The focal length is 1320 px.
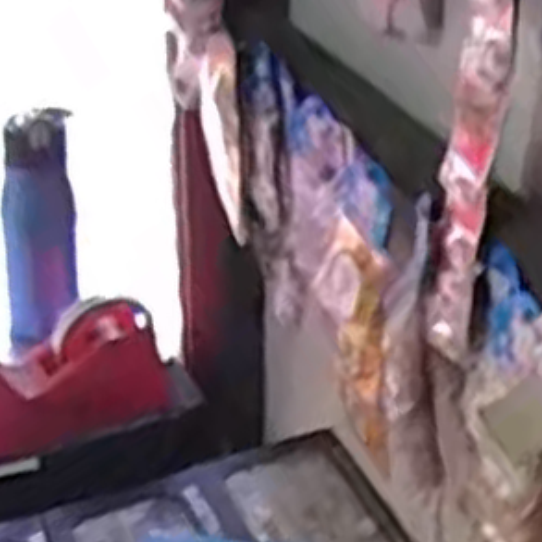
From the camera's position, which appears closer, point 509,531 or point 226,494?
point 509,531

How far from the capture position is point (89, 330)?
1044mm

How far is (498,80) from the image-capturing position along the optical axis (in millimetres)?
604

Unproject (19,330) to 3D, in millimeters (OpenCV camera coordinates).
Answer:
(-240, 56, 1255)

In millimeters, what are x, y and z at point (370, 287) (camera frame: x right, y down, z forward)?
(55, 9, 732)

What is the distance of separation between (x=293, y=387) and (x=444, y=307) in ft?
1.150

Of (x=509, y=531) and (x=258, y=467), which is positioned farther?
(x=258, y=467)

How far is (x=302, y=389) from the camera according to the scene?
1002mm

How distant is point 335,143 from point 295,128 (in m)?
0.059

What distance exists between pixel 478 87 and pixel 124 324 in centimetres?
51.0

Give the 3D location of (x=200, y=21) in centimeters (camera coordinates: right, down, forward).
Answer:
(-4.7, -16.8, 88.2)

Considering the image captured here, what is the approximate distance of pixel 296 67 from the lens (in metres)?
0.818

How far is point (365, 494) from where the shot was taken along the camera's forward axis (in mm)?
970

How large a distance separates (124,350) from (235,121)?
25.9cm

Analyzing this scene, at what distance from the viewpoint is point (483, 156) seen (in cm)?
61.3

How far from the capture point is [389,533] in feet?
3.097

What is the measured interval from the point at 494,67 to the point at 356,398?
25.5 centimetres

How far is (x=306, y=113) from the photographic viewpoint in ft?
2.587

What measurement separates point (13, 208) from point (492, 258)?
59.6 centimetres

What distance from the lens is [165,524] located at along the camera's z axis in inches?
37.45
